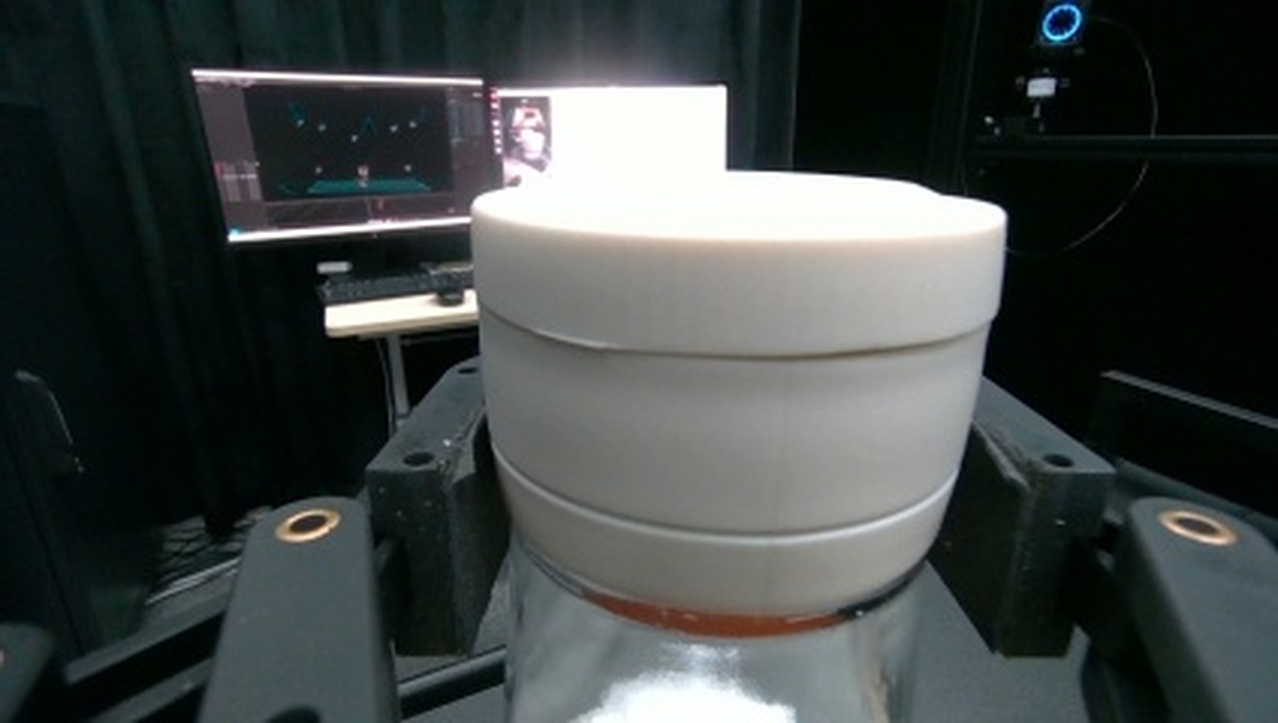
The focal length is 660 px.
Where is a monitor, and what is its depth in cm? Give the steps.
Location: (348, 155)
Endpoints: (345, 76), (345, 239)
Apparent size = 239 - 76 = 163 px
True size ≈ 40.0 cm
Depth = focal length × true size / apparent size = 660 × 40.0 / 163 = 162.0 cm
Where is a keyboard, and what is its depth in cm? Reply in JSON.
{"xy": [345, 290], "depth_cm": 155.4}
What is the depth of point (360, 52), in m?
1.772
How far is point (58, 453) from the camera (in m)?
1.218
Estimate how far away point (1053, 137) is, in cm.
110.2
